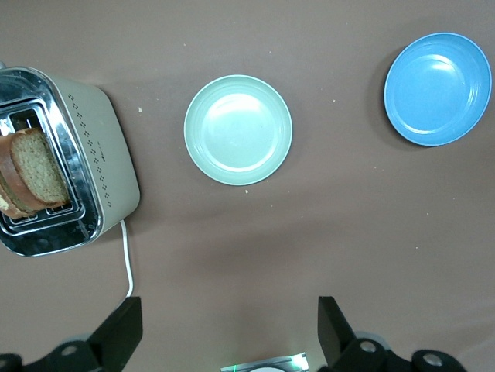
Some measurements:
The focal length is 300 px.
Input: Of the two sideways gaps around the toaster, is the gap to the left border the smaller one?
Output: yes
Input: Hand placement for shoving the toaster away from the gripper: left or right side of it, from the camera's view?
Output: right
